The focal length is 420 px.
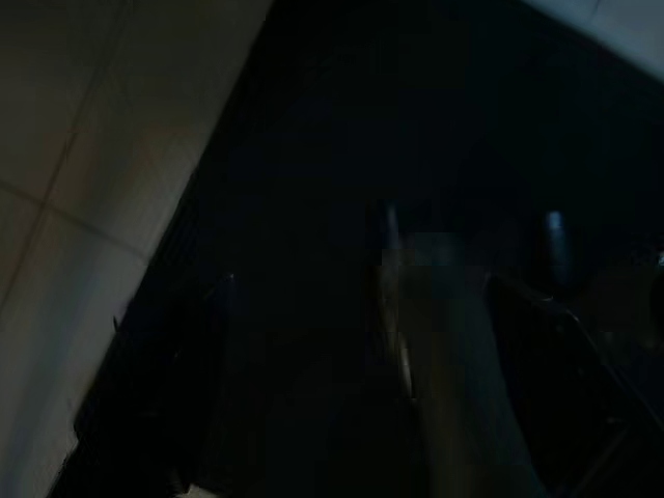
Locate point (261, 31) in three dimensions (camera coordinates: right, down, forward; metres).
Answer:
(-0.086, -0.271, 0.504)

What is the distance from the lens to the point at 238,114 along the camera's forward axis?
0.514 m

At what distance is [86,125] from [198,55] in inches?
7.06

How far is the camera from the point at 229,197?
1.700 ft

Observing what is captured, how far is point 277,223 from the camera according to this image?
1.690 feet

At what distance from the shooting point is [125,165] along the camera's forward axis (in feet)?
1.763

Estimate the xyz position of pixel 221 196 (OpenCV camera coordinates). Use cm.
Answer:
(-13.9, -6.9, 51.9)

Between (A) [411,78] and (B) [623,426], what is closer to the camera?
(B) [623,426]

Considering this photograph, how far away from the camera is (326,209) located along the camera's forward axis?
51.2 cm

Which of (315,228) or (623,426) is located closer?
(623,426)

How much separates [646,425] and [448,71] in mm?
525

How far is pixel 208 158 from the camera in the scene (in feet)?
1.700

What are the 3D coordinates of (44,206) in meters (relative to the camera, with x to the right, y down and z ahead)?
(-0.399, -0.062, 0.565)

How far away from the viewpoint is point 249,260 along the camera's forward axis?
1.708 feet

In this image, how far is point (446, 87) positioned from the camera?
51.4 cm

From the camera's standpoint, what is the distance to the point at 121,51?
0.520 meters

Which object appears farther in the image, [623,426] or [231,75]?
[231,75]

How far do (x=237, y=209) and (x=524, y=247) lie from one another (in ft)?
1.176

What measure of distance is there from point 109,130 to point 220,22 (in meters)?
0.201

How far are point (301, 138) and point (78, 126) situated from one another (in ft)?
0.992

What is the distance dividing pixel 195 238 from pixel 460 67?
1.304 ft
